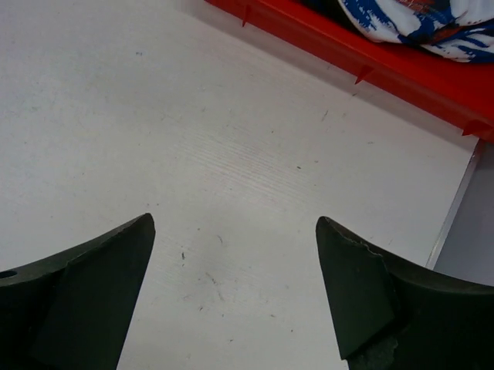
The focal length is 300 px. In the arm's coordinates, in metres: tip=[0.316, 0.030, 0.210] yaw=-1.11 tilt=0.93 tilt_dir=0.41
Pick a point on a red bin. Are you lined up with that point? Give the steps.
Red bin: pixel (370, 58)
Going straight down, the gripper lands at: (227, 209)
Gap right in the image ≈ 0.137 m
Gap up in the image ≈ 0.150 m
Image right, in the arm's axes = (cos(yaw), sin(yaw)) = (cos(-1.11), sin(-1.11)) = (0.445, -0.896)
Image up, in the arm's axes = (-sin(yaw), cos(yaw)) = (0.896, 0.445)
Move = gap right * image right + gap up * image up = 0.137 * (0.445, -0.896) + 0.150 * (0.896, 0.445) = (0.195, -0.056) m
Goal = tip + move = (0.316, 0.030) + (0.195, -0.056) = (0.511, -0.026) m
Distance to move = sqrt(0.195^2 + (-0.056)^2) = 0.203 m
Lined up (within 0.02 m)? 0.203 >= 0.02, so no
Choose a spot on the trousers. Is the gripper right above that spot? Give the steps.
Trousers: pixel (417, 20)
Going straight down, the gripper lands at: (227, 209)
Gap right in the image ≈ 0.185 m
Gap up in the image ≈ 0.190 m
Image right, in the arm's axes = (cos(yaw), sin(yaw)) = (cos(-1.11), sin(-1.11)) = (0.445, -0.896)
Image up, in the arm's axes = (-sin(yaw), cos(yaw)) = (0.896, 0.445)
Move = gap right * image right + gap up * image up = 0.185 * (0.445, -0.896) + 0.190 * (0.896, 0.445) = (0.253, -0.081) m
Goal = tip + move = (0.316, 0.030) + (0.253, -0.081) = (0.569, -0.051) m
Distance to move = sqrt(0.253^2 + (-0.081)^2) = 0.266 m
Lined up (within 0.02 m)? 0.266 >= 0.02, so no
